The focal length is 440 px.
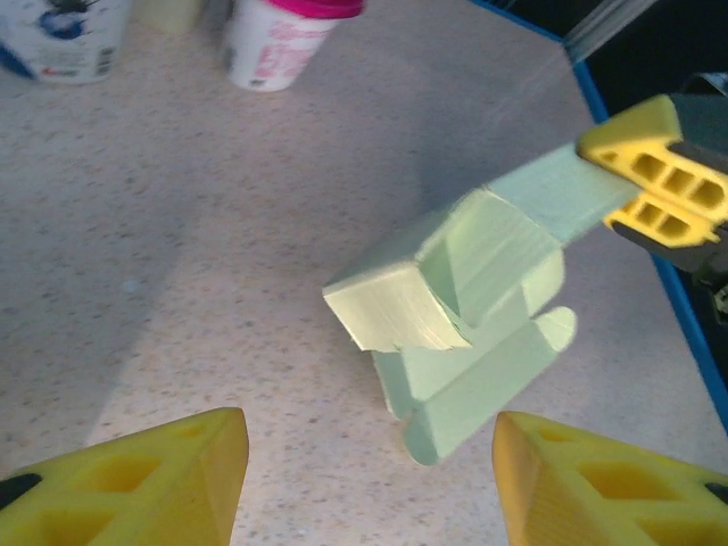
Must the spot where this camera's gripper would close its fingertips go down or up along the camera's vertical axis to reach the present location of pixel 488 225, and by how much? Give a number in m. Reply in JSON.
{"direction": "up", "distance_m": 0.052}

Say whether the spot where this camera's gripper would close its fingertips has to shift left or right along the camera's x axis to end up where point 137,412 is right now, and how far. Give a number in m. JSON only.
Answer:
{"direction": "left", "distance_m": 0.123}

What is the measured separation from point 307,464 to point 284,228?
16.2cm

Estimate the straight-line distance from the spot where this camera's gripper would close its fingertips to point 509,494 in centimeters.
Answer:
2.9

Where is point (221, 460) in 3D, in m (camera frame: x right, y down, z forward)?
(-0.026, 0.034, 0.079)

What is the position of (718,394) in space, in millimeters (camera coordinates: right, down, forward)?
(466, 160, 576)

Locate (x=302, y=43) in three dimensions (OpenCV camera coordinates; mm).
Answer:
(-45, -165, 317)

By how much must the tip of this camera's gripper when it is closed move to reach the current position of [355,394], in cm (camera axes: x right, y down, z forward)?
(-0.7, 5.0, 21.2)

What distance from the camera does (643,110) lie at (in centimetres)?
18.6

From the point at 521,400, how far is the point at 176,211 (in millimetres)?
315

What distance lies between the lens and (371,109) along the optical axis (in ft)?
1.389

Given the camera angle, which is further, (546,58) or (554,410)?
(546,58)

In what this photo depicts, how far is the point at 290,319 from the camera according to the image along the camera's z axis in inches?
11.87

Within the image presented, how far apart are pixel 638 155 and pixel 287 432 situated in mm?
236

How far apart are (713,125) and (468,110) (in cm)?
36.1

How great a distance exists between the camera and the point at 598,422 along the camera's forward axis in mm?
425

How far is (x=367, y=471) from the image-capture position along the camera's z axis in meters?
0.289

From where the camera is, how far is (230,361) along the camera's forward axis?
0.888ft

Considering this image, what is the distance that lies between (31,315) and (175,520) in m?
0.220

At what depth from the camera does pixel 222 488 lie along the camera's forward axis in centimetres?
8.0

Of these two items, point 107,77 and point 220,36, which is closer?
point 107,77

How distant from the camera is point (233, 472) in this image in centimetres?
8.6

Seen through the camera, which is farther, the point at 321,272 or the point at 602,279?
the point at 602,279

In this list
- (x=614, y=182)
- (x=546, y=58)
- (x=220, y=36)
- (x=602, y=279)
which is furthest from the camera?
(x=546, y=58)

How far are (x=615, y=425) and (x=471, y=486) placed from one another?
0.669 ft

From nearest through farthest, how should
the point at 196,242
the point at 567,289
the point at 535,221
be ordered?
the point at 535,221, the point at 196,242, the point at 567,289

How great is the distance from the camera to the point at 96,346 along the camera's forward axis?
0.237 meters
